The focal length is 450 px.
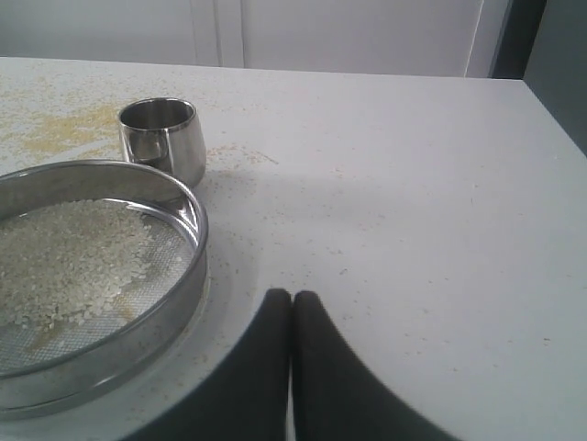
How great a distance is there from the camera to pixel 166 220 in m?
0.40

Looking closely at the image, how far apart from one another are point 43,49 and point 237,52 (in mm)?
490

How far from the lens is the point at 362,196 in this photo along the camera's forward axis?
44.8 centimetres

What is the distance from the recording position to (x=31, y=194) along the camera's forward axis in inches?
15.16

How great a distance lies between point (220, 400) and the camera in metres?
0.06

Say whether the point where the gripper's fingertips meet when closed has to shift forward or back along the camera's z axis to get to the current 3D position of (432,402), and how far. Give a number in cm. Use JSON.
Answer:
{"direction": "forward", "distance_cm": 15.5}

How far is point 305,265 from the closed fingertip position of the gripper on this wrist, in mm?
251

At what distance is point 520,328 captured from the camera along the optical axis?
319 millimetres

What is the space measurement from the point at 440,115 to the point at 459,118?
2.3cm

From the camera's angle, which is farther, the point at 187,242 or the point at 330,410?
the point at 187,242

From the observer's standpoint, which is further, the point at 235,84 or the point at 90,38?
the point at 90,38

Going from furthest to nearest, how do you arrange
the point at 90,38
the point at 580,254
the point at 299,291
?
the point at 90,38, the point at 580,254, the point at 299,291

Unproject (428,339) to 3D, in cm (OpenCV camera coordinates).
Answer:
(9.4, 9.3, 31.2)

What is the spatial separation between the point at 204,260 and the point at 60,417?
12.8 centimetres

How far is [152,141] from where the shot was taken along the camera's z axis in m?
0.39

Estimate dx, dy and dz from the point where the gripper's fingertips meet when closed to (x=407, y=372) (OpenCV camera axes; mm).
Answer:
(75, 76, 172)

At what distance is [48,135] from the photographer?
21.14 inches

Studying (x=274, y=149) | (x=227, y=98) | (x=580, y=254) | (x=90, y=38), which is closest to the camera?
(x=580, y=254)

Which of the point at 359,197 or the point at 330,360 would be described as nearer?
the point at 330,360

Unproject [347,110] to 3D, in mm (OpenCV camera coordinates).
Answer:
(73, -124, 603)

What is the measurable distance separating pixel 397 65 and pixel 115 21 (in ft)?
2.12

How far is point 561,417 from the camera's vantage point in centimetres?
26.7

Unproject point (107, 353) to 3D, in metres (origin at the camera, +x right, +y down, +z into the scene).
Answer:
(-0.104, 0.084, 0.256)

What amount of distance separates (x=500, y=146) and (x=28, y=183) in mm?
482

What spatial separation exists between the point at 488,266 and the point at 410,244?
0.206 feet

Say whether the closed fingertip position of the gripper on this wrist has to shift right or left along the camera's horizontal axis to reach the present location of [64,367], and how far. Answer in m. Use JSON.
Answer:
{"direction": "left", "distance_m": 0.119}

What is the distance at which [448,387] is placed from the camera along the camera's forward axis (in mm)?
284
